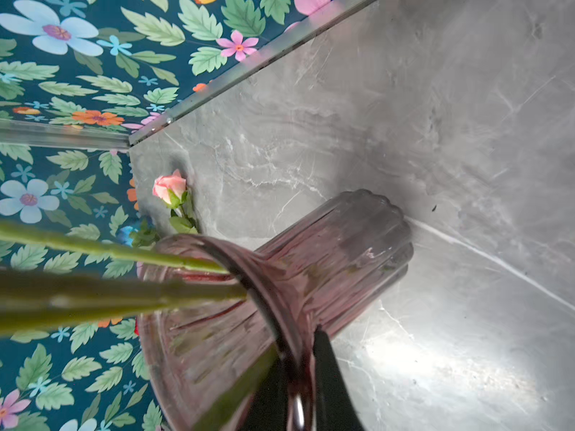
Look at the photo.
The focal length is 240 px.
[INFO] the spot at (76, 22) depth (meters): 0.269
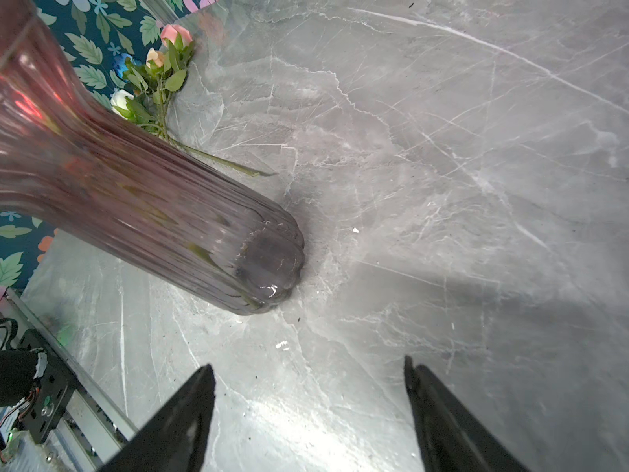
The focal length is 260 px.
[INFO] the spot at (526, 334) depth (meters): 0.164
